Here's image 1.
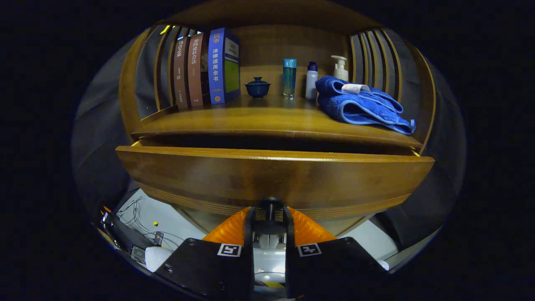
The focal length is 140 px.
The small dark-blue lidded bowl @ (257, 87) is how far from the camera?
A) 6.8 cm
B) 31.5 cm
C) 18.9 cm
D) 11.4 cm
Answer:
B) 31.5 cm
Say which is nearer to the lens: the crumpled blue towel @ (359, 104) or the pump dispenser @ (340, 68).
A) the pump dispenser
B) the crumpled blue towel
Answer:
B) the crumpled blue towel
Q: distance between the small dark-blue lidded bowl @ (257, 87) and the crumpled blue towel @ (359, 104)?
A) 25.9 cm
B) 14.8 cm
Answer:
A) 25.9 cm
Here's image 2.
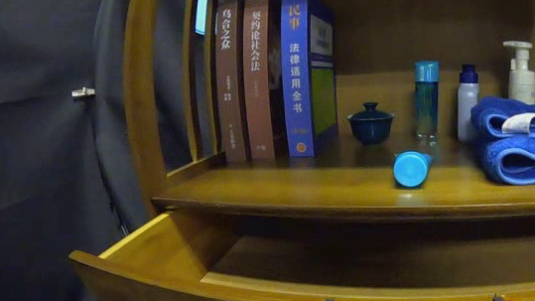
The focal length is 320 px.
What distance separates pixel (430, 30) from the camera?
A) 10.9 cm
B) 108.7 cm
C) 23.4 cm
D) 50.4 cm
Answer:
D) 50.4 cm
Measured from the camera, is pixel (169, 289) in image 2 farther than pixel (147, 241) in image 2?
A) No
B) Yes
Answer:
A) No
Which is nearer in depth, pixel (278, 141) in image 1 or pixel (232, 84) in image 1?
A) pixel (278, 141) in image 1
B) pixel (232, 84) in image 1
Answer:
A) pixel (278, 141) in image 1
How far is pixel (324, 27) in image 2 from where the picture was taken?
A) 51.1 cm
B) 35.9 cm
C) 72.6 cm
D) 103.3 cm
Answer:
A) 51.1 cm
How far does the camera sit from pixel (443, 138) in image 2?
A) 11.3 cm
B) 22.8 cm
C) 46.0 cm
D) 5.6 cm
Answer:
C) 46.0 cm
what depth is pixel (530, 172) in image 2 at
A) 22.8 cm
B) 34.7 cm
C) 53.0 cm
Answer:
A) 22.8 cm
